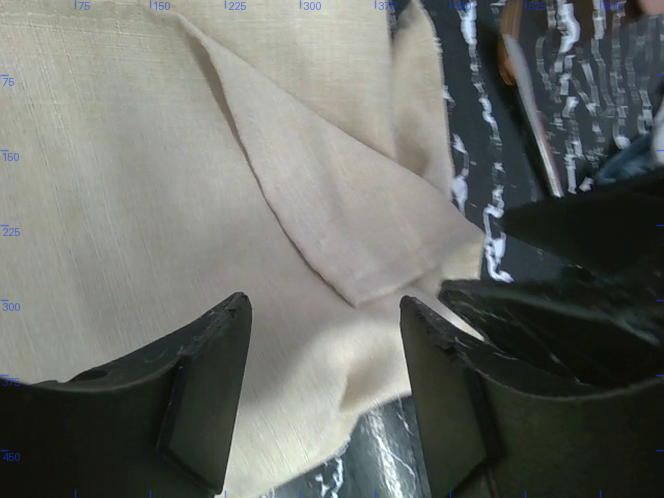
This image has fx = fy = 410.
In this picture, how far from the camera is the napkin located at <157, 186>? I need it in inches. 6.8 in
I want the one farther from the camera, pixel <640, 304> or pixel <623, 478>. pixel <640, 304>
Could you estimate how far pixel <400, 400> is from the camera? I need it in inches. 10.3 in
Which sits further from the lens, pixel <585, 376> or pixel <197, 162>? pixel <197, 162>
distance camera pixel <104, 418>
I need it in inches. 2.1 in
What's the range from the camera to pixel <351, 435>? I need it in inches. 9.6 in
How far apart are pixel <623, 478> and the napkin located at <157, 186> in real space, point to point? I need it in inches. 6.9 in
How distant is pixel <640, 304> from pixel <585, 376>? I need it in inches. 1.6 in
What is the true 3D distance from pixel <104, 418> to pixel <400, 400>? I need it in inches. 9.2 in
